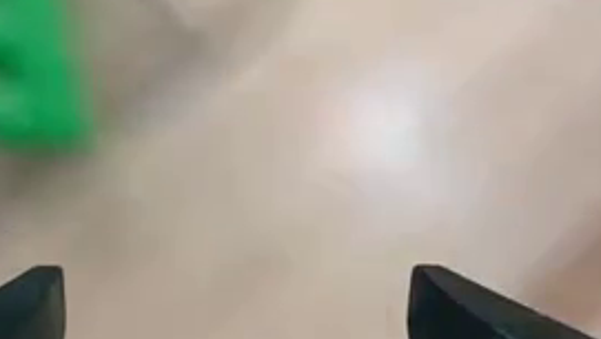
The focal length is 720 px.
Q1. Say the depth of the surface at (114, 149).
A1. 27.6 centimetres

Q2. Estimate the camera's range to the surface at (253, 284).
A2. 28.9 centimetres

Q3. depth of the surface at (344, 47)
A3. 30.7 centimetres

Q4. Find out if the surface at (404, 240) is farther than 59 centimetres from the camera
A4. nope

